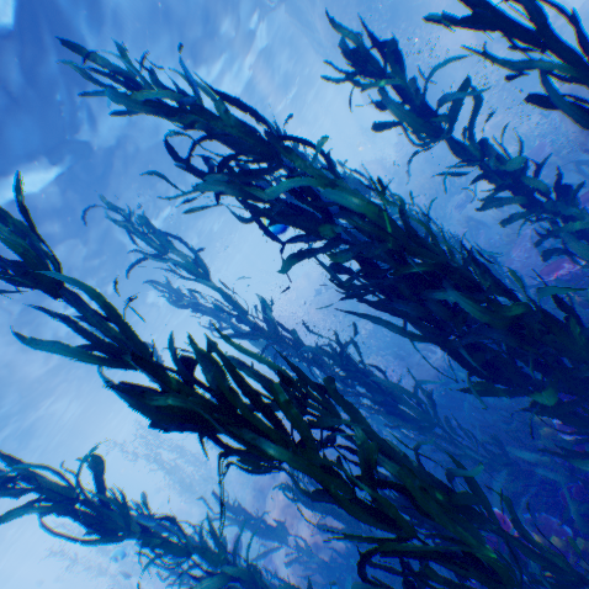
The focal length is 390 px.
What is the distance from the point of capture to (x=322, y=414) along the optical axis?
125 inches

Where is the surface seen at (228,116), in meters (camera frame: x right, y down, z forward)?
(-0.56, -1.51, 3.32)

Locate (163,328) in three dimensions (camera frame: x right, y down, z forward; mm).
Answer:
(-13623, 3510, 41009)

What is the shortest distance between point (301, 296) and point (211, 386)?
29.2 m

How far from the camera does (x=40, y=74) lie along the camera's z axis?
30.4 feet

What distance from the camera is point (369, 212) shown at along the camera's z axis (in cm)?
318

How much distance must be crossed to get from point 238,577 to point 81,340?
2099 cm

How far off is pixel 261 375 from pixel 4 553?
49.5 m

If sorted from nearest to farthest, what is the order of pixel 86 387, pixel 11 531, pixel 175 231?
pixel 175 231 < pixel 86 387 < pixel 11 531

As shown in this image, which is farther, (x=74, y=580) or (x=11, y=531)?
(x=74, y=580)

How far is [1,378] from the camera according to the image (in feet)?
54.1

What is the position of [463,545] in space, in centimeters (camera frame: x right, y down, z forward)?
(112, 165, 262)

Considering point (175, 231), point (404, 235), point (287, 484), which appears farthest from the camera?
point (175, 231)

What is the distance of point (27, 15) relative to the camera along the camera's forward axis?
8.13 meters

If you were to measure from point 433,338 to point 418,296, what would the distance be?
45cm

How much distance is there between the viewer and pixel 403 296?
3.97 meters

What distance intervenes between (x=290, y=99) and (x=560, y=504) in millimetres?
32111

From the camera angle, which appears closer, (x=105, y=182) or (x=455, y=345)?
(x=455, y=345)

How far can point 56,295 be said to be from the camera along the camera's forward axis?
271 cm

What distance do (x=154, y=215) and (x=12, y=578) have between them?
57832mm

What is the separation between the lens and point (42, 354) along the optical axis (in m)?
18.6

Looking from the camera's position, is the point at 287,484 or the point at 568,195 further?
the point at 287,484

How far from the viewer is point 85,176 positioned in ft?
43.6
